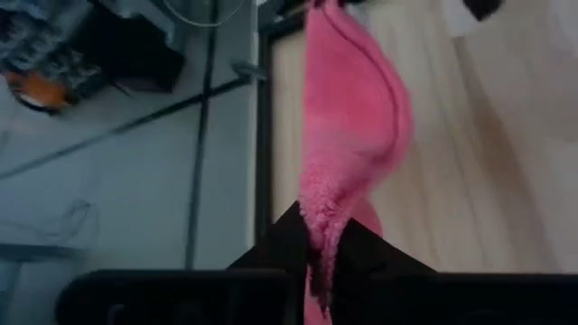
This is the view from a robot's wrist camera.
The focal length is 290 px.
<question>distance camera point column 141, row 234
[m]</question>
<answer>About 1.873 m</answer>
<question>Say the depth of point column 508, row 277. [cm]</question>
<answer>About 3.5 cm</answer>
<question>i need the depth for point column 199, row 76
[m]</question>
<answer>About 2.103 m</answer>
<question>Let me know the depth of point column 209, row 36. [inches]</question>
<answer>About 86.3 in</answer>
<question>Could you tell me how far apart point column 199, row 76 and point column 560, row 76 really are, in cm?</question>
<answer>About 212.4 cm</answer>
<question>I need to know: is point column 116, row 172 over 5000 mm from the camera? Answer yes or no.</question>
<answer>No</answer>
